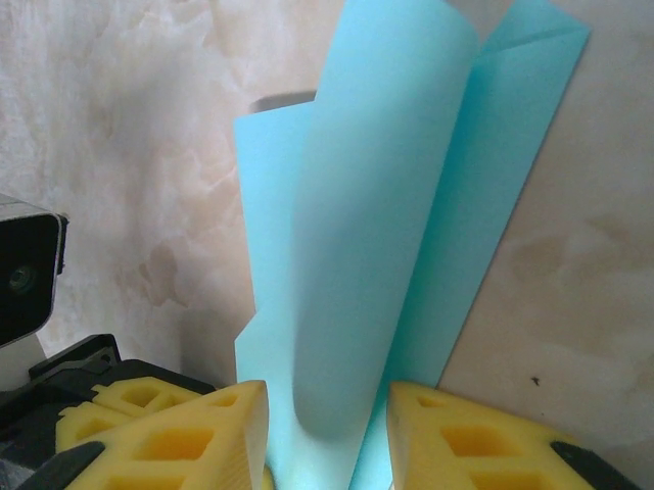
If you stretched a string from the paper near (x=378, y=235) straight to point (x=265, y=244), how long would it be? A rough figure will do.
2 in
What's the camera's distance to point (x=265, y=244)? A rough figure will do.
5 in
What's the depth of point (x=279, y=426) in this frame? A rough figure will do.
4 in
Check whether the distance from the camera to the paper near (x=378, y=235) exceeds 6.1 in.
no
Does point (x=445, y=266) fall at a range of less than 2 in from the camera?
no
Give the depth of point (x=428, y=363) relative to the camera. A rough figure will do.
3 in
